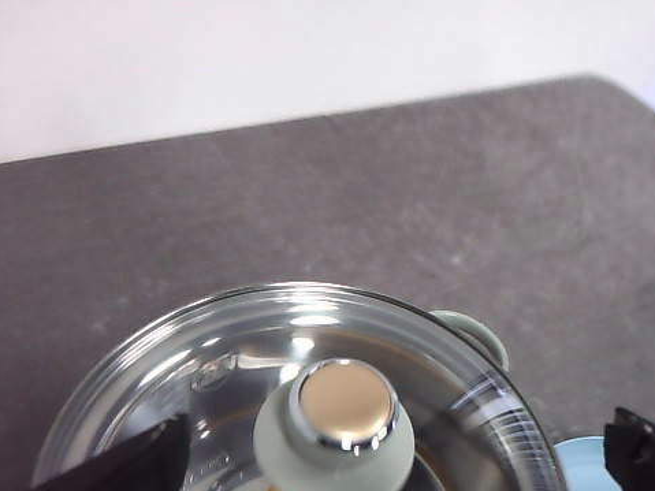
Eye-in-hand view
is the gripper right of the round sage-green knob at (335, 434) Yes.
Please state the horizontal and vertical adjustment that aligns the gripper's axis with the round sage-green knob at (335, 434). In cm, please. Left: 2.6 centimetres, down: 6.3 centimetres.
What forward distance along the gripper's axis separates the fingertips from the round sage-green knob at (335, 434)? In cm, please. About 9.9 centimetres.
